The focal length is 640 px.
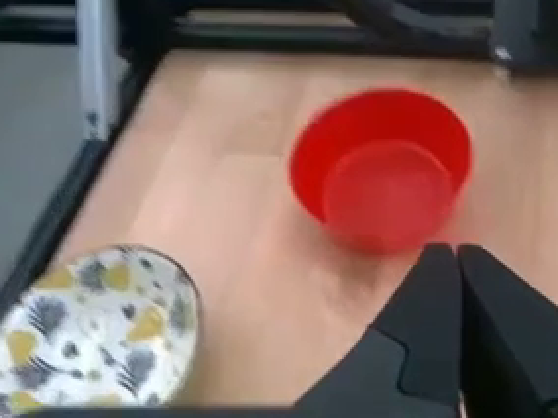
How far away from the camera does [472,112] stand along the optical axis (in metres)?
0.471

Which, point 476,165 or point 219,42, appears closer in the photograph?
point 476,165

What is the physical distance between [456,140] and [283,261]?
0.143 m

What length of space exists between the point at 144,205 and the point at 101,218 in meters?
0.033

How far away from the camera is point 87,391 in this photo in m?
0.410

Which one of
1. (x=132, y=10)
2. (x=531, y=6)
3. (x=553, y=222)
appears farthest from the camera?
(x=132, y=10)

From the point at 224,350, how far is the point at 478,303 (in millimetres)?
347

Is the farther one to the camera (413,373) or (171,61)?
(171,61)

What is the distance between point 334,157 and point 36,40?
1.155ft

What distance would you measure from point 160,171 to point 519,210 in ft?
0.903

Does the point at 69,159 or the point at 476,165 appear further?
the point at 69,159

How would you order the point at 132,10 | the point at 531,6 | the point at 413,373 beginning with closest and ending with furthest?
the point at 413,373
the point at 531,6
the point at 132,10

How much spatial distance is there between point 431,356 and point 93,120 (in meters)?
0.528

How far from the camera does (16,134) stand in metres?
0.624

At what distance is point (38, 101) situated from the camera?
0.642 m

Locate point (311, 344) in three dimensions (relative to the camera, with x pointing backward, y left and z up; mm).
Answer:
(-400, -21, -83)

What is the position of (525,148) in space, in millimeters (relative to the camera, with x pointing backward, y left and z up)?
(-440, -178, 44)

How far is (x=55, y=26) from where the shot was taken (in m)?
0.637

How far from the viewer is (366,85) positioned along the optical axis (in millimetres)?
517

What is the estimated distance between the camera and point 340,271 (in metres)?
0.424

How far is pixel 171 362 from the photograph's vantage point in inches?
15.94

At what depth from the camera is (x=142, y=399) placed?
399mm

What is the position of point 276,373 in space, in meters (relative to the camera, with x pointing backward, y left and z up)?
(-0.395, 0.000, -0.099)
